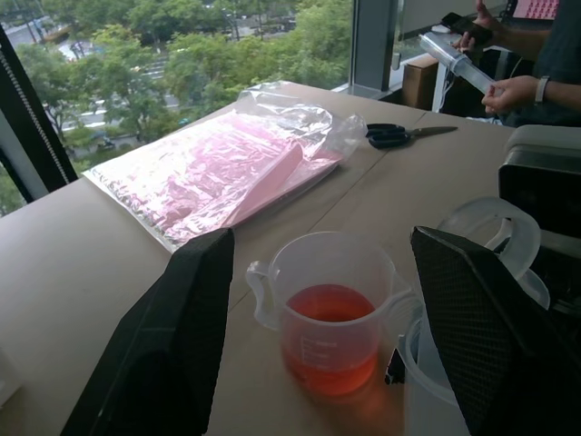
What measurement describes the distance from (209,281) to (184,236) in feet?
1.247

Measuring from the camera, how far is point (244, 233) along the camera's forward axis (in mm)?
448

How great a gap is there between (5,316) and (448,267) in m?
0.448

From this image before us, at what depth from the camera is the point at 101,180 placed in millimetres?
542

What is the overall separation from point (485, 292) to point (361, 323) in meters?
0.177

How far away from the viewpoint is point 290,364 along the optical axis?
29.4cm

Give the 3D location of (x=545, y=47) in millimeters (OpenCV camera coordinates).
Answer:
(618, -440, 904)

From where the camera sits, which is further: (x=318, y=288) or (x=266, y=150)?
(x=266, y=150)

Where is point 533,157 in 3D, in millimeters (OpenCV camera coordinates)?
(102, -29, 156)

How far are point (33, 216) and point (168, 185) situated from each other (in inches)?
7.53

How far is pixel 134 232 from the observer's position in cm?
45.5

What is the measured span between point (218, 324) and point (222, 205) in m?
0.401

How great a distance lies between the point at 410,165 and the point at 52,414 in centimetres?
52.4

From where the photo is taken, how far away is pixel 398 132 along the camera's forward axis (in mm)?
636

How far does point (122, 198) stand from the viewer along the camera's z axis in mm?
504

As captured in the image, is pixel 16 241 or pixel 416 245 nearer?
pixel 416 245

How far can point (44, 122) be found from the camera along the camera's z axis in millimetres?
611

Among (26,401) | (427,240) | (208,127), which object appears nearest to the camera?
(427,240)

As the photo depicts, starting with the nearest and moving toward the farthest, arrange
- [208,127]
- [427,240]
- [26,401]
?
[427,240]
[26,401]
[208,127]

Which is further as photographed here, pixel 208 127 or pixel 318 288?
pixel 208 127

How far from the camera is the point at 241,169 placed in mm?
539

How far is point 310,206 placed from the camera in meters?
0.492

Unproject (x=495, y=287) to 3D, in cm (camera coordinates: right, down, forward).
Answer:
(3.7, 1.2, 6.7)
